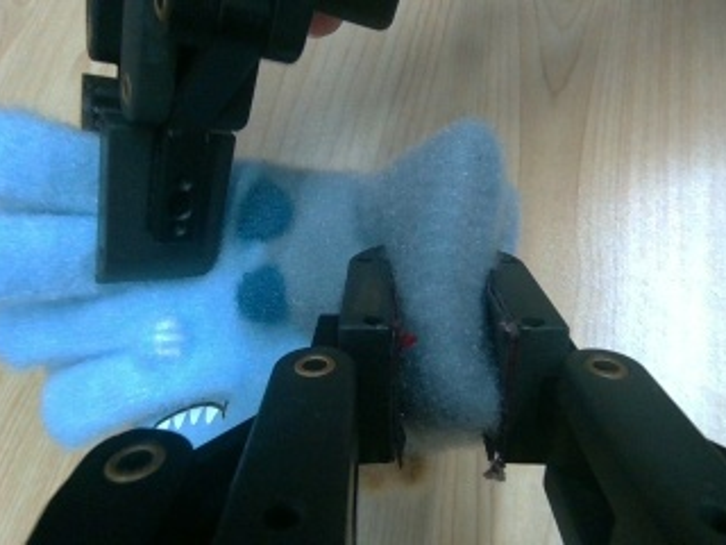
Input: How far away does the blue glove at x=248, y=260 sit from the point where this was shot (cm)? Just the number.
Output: 10.2
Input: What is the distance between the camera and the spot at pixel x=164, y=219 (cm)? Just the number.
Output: 10.6
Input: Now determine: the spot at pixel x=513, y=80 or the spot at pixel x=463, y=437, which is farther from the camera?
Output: spot at pixel x=513, y=80
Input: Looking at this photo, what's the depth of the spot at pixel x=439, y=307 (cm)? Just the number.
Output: 8.5
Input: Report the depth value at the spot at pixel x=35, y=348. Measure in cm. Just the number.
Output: 12.0
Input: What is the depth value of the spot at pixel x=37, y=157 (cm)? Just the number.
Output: 10.4
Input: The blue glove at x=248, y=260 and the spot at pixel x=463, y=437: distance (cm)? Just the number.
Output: 5.4
